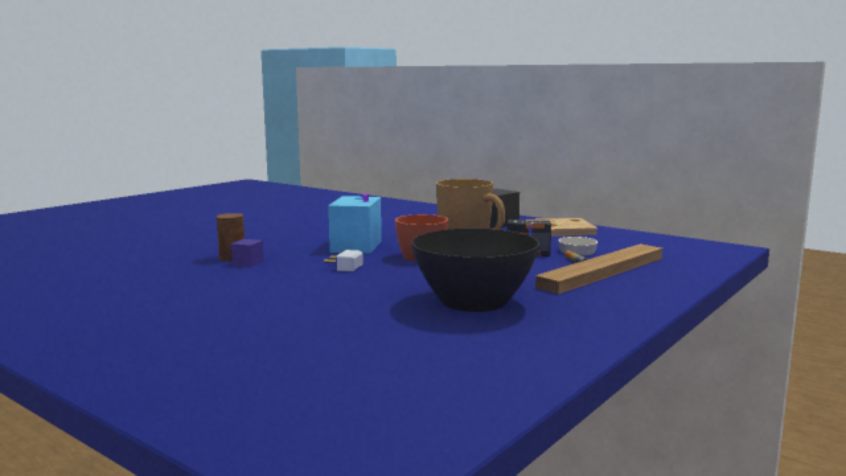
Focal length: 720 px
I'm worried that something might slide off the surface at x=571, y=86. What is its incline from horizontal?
Approximately 90°
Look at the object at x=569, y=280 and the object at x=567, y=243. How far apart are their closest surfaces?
Approximately 43 mm
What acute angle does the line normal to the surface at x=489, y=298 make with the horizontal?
Approximately 33°
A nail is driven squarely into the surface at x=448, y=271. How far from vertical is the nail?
Approximately 70°
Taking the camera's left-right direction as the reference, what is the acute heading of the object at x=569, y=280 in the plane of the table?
Approximately 43°
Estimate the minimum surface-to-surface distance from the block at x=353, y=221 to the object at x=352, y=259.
Approximately 62 mm
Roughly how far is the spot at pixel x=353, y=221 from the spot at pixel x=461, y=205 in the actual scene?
Approximately 152 mm
